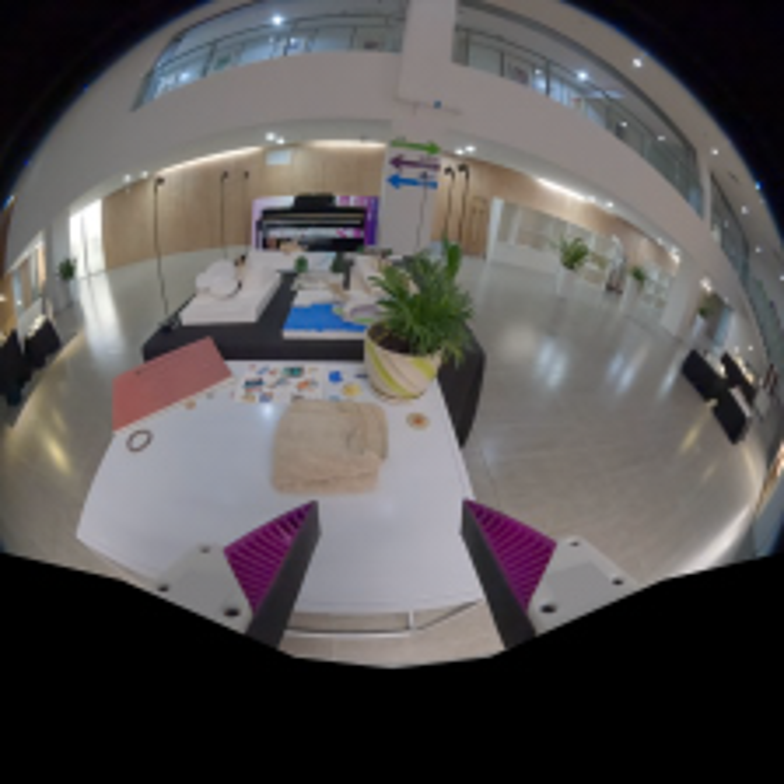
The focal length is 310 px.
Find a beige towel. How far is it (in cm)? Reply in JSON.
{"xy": [323, 446], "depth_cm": 54.7}
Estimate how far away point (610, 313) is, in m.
4.66
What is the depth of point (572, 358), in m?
2.88
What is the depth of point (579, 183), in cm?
338.4
